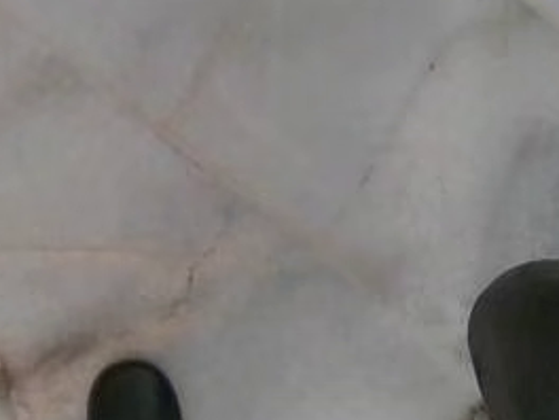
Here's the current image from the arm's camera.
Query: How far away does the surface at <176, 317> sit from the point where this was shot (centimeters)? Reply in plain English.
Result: Relative to the camera, the surface at <176, 317> sits at a depth of 61.9 cm.
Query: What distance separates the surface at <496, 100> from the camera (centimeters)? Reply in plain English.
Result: The camera sees the surface at <496, 100> at a depth of 68.0 cm.
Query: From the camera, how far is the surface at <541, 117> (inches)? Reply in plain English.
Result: Along the camera's viewing axis, the surface at <541, 117> is 27.0 in out.
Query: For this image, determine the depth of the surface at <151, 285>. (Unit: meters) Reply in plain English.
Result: Relative to the camera, the surface at <151, 285> sits at a depth of 0.617 m.
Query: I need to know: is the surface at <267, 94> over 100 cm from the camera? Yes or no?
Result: No
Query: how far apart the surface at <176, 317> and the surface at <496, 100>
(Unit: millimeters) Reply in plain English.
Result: The segment joining the surface at <176, 317> and the surface at <496, 100> has a length of 288 mm.
